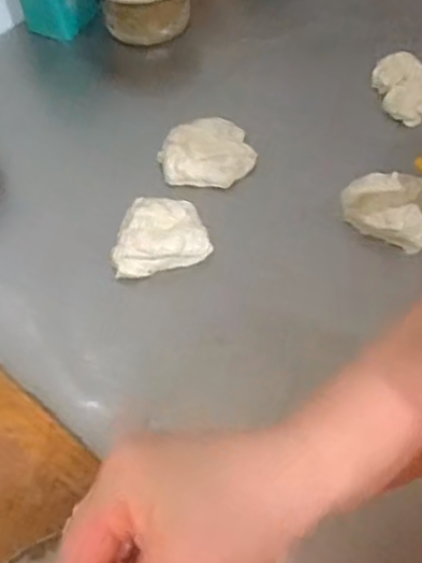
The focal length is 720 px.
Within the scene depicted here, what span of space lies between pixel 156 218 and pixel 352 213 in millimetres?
193

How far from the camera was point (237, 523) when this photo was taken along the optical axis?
309mm

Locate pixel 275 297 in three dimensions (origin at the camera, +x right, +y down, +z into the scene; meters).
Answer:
(0.061, 0.012, 0.690)

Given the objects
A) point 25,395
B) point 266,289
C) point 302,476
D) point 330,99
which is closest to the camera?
point 302,476

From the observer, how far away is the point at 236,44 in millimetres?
866

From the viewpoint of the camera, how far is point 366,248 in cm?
71.9

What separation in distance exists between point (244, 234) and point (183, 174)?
0.305 feet

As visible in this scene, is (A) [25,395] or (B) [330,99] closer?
(A) [25,395]

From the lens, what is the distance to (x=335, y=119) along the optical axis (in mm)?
820

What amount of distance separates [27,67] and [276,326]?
486mm

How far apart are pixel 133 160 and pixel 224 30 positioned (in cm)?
20.1

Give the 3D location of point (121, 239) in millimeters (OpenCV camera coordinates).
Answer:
(-86, -43, 700)

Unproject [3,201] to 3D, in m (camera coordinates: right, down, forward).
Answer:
(-0.228, -0.090, 0.793)

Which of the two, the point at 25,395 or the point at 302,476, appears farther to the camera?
the point at 25,395

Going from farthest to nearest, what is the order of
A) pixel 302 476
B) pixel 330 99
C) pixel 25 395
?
pixel 330 99, pixel 25 395, pixel 302 476

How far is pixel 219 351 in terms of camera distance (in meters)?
0.673

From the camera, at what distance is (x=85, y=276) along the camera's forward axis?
0.724m

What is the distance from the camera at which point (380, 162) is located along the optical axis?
79.6 cm

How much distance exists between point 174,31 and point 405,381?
0.636 meters

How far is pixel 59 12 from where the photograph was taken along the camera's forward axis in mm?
831

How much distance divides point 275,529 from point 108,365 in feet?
1.253

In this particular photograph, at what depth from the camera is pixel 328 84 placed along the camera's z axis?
2.701 feet
